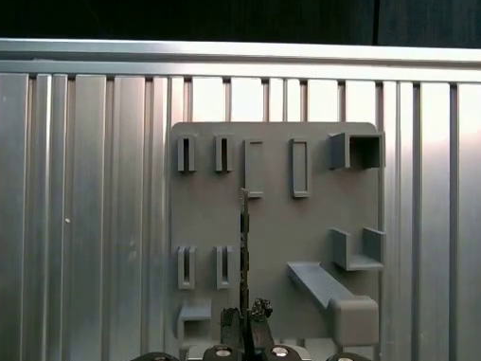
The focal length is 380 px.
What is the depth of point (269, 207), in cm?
37.5
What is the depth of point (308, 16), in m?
1.218
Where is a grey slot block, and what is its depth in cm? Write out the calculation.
Pixel: (367, 260)
Edge pixels: (334, 250), (382, 249)
Span in the image = √((382 - 334)² + (250 - 249)²) = 48 px
Real span ≈ 4.3 cm
Depth = focal length · real span / span in the image = 380 · 4.3 / 48 = 34.0 cm
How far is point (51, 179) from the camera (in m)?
0.375
